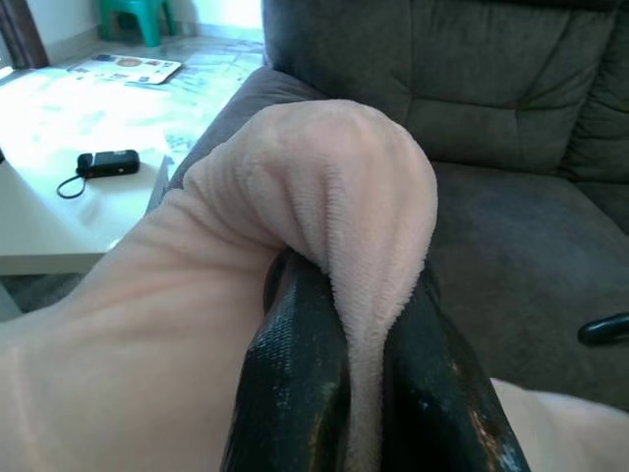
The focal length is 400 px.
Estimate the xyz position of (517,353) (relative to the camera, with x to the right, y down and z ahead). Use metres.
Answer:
(0.252, 0.154, 0.492)

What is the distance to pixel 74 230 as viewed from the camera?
71.6cm

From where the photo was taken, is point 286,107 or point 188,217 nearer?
point 286,107

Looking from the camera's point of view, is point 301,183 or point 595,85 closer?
point 301,183

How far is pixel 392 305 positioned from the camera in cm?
6.2

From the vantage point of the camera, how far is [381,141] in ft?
0.248

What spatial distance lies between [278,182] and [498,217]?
0.671 m

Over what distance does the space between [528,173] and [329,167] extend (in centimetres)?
92.7

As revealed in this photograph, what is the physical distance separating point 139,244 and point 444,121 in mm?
799

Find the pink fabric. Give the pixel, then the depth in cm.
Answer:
[334,198], 6.8 cm

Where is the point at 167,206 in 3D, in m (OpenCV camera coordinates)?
(-0.046, -0.008, 0.123)

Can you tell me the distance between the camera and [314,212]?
0.070 metres

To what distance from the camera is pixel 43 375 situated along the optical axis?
10.5cm

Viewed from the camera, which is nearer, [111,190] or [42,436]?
[42,436]

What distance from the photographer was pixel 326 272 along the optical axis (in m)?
0.070

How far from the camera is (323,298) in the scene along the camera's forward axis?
0.215ft

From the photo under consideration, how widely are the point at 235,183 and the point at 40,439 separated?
0.081m

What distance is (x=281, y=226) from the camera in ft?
0.255
